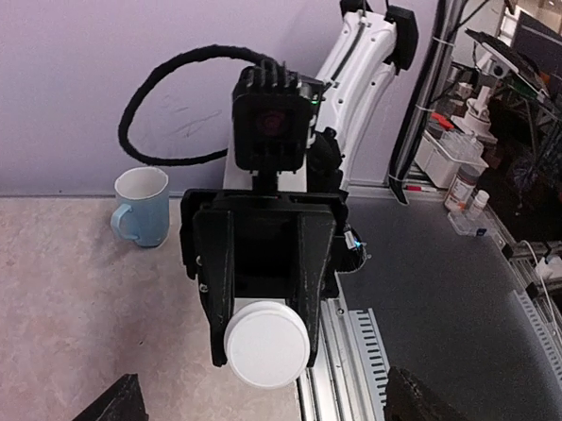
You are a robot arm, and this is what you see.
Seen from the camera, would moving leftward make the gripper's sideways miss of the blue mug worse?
no

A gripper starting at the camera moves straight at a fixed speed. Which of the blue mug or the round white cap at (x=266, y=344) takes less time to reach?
the round white cap

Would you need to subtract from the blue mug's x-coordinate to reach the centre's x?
no

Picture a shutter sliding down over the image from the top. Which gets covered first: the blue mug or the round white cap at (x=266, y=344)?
the blue mug

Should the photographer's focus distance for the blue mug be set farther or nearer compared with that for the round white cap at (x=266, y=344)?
farther

